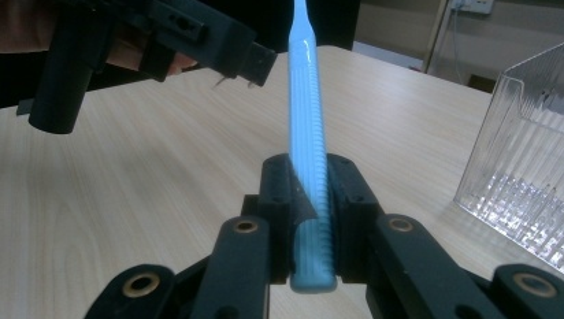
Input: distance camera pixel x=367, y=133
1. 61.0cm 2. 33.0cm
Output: 2
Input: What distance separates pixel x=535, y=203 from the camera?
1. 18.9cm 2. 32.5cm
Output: 1
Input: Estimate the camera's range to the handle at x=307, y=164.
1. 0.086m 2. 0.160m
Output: 1
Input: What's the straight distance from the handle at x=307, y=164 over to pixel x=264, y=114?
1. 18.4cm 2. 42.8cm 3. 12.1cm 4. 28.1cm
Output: 4
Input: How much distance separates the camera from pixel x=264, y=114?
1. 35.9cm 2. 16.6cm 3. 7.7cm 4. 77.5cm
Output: 1
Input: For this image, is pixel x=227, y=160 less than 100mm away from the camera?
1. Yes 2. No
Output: 2
